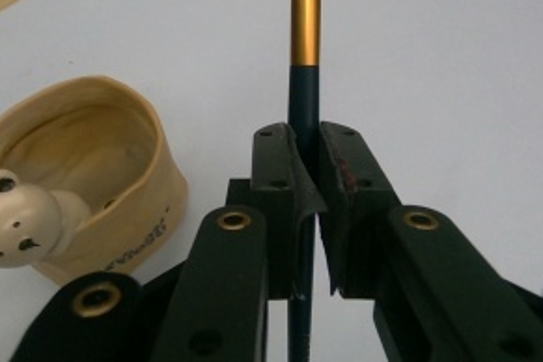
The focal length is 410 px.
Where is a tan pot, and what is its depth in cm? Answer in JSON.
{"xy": [81, 142], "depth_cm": 21.4}
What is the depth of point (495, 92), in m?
0.277
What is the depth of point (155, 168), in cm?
16.3
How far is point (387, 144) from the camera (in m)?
0.255
